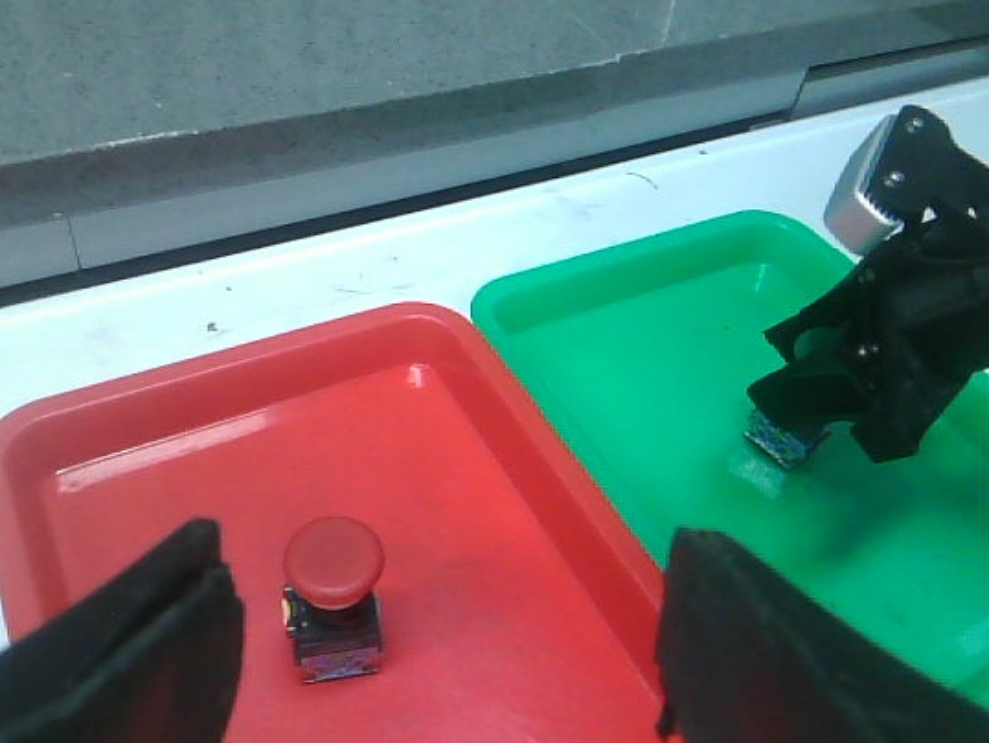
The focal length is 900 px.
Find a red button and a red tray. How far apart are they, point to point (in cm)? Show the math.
Red button: pixel (333, 563), depth ≈ 34.1 cm
Red tray: pixel (500, 742), depth ≈ 37.6 cm
Difference across the image ≈ 10.3 cm
Depth difference = 37.6 − 34.1 = 3.5 cm
Total distance = √(difference across the image² + depth difference²) = √(10.3² + 3.5²) = 10.9 cm
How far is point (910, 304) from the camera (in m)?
0.38
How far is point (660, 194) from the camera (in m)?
0.69
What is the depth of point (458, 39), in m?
0.62
